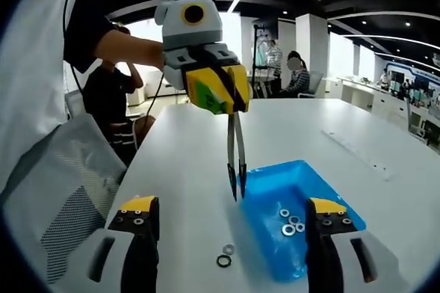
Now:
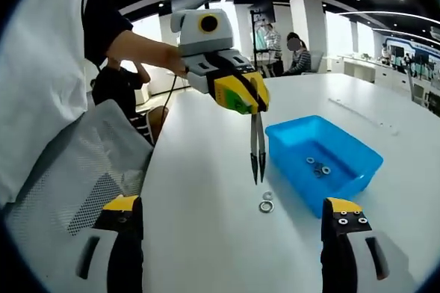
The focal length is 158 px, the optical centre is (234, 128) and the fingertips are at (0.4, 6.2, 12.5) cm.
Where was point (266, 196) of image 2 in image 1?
[226, 250]
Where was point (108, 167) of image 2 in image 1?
[81, 183]
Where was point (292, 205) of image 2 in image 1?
[253, 265]
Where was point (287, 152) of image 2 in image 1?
[261, 200]
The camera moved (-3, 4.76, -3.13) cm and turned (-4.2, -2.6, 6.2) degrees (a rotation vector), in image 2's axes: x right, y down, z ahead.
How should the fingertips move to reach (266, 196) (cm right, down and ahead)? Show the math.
Same point in image 1: (226, 250)
Lens distortion: too large to triangulate
Depth ~ 19.6 cm
Right of the camera ~ 4.3 cm
Down from the camera ~ 9.2 cm
Offset = (right, down, depth) - fingertips = (4.3, 9.2, 19.6) - (0.4, 6.2, 12.5) = (3.9, 3.0, 7.1) cm
Would closing now pinch that exact spot? no
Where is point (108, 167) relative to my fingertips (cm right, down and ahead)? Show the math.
Same point in image 1: (81, 183)
Lens distortion: too large to triangulate
Depth ~ 21.7 cm
Right of the camera ~ -23.2 cm
Down from the camera ~ 7.2 cm
Offset = (right, down, depth) - fingertips = (-23.2, 7.2, 21.7) - (0.4, 6.2, 12.5) = (-23.6, 1.0, 9.2) cm
Would closing now pinch that exact spot? no
